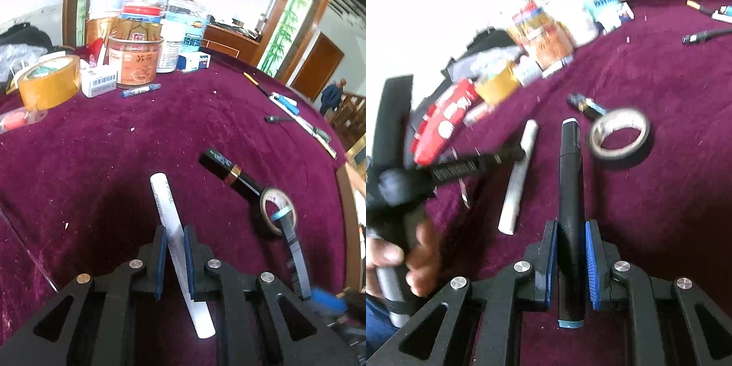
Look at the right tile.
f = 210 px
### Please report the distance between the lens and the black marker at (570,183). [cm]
13.0

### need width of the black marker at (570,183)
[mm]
16

